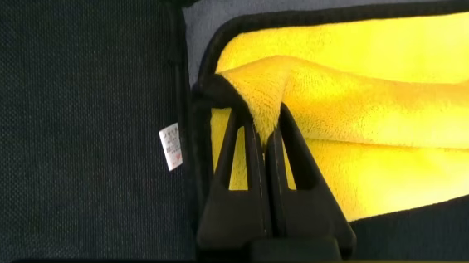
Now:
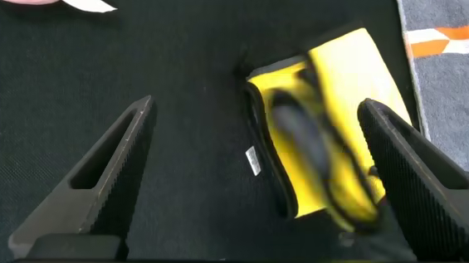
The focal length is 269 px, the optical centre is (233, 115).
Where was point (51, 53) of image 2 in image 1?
out of view
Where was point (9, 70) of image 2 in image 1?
out of view
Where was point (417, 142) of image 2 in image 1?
on the gripper
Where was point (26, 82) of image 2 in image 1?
out of view
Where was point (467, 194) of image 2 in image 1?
on the gripper
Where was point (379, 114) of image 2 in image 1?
on the gripper
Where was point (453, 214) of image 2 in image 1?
on the gripper
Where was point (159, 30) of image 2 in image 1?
out of view
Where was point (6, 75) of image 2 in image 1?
out of view
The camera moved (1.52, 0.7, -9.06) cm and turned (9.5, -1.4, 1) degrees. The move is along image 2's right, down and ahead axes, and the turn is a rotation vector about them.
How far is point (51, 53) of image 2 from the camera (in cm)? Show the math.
Same point in image 1: out of view, so can't triangulate
Depth ~ 24.8 cm
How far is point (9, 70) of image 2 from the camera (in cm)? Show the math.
Same point in image 1: out of view, so can't triangulate
Depth ~ 24.0 cm
